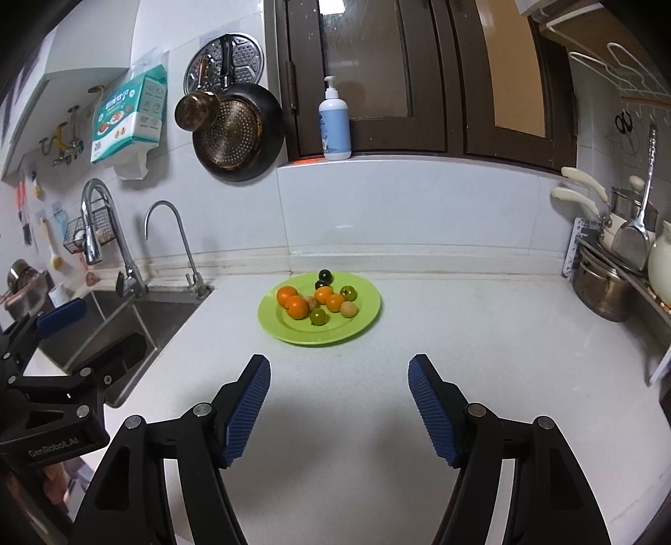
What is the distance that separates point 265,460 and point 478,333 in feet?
1.17

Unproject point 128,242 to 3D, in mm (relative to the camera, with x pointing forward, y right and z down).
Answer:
(638, -703, -152)

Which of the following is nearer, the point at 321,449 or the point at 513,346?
the point at 321,449

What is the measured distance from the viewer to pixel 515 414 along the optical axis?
235mm

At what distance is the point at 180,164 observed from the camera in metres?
0.49

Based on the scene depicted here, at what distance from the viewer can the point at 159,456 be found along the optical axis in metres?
0.06

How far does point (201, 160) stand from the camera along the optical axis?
45.5 cm

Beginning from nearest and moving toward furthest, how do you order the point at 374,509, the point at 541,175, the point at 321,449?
the point at 374,509
the point at 321,449
the point at 541,175

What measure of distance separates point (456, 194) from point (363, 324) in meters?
0.33

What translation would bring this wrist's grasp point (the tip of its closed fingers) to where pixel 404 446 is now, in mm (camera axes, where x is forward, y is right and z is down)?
(105, 70, 134)

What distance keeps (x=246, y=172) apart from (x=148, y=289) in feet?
1.57

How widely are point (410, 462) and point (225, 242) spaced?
60.1cm

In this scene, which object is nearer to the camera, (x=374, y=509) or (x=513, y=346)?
(x=374, y=509)

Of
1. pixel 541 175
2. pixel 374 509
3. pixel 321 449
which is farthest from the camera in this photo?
pixel 541 175

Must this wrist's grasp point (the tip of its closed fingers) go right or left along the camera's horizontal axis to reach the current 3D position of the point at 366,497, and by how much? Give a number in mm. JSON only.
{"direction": "right", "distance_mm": 26}

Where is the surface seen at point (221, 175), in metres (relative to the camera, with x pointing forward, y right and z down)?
(0.478, -0.254, -0.244)

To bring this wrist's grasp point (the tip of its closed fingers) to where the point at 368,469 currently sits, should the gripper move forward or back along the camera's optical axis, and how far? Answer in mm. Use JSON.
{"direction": "forward", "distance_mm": 86}

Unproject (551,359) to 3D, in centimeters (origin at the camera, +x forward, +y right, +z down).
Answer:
(29.1, 33.3, 11.2)

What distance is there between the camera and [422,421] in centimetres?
25.9

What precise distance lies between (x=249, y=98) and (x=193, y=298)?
47.0 cm

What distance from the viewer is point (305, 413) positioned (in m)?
0.28

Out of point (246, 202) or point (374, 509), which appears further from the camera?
point (246, 202)

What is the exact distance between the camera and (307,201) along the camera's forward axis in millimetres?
519

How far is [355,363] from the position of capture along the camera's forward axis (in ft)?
1.15

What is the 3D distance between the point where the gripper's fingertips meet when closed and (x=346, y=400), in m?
0.20

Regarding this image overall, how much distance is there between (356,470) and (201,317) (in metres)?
0.41

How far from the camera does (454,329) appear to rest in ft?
1.27
